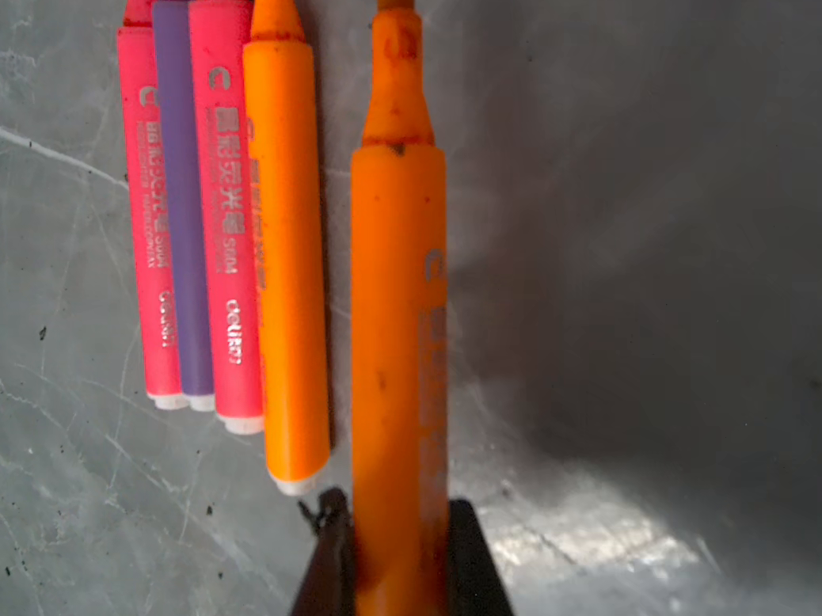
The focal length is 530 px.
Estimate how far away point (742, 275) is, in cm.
8.5
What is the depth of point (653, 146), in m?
0.089
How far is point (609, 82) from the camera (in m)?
0.091
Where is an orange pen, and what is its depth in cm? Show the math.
Pixel: (379, 431)
Endpoints: (352, 345), (446, 344)
Apparent size = √((446 − 352)² + (345 − 344)²) = 94 px
Actual size ≈ 1.3 cm
Distance = focal length × actual size / apparent size = 530 × 1.3 / 94 = 7.3 cm
